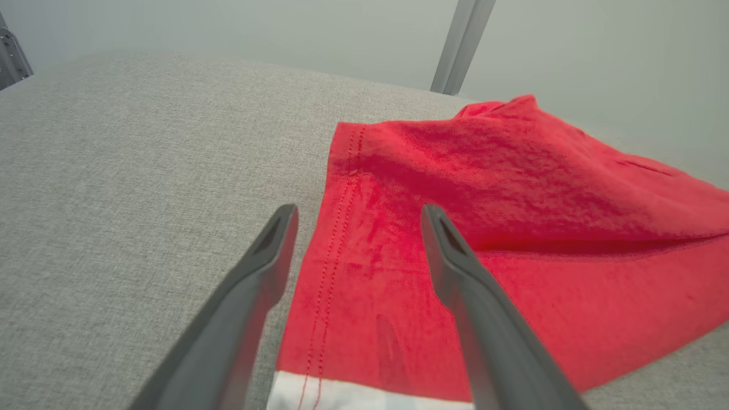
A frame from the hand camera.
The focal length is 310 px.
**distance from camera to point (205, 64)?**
Close to 330 millimetres.

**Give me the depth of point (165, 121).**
Somewhere near 236 millimetres.

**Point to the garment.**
(483, 220)

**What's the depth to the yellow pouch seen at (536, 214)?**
There isn't a yellow pouch in this view.

